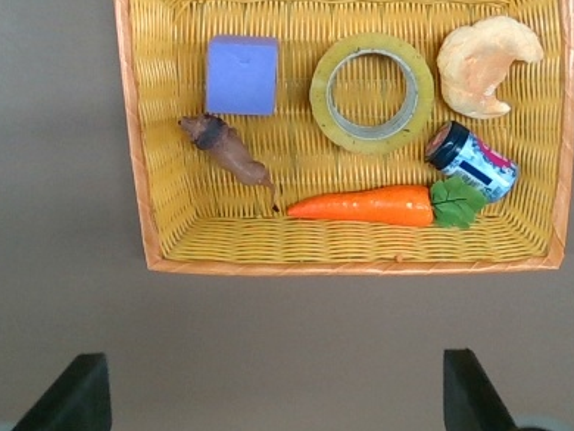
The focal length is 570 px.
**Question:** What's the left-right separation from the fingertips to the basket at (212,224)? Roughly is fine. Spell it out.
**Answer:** nine centimetres left

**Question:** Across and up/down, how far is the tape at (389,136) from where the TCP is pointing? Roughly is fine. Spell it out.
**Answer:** eight centimetres right / three centimetres up

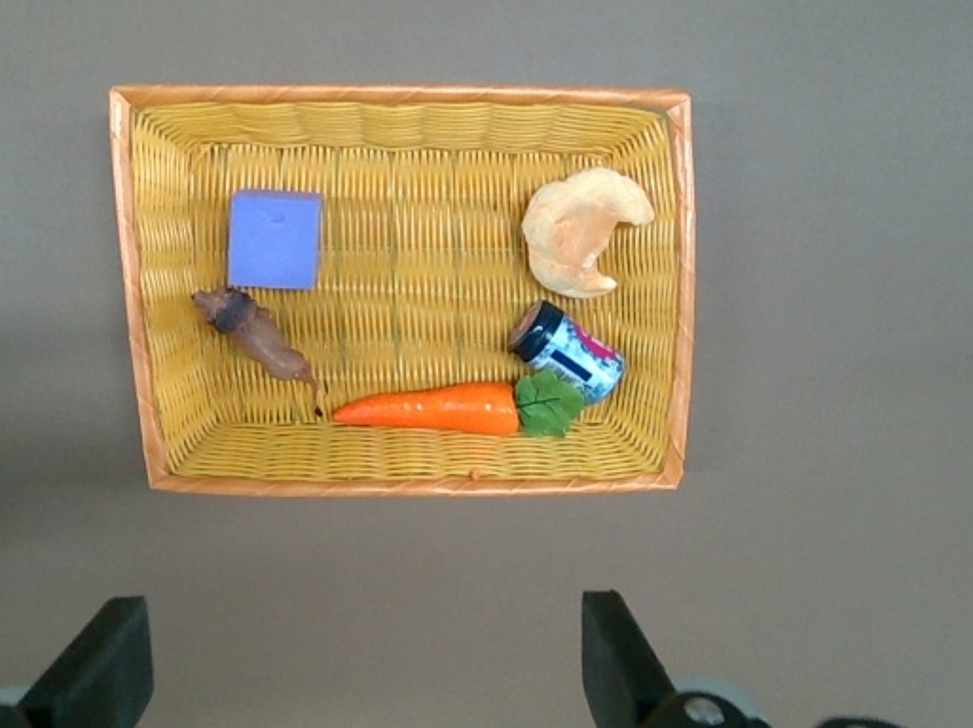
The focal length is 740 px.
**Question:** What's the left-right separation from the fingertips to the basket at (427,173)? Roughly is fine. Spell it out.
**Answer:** two centimetres right

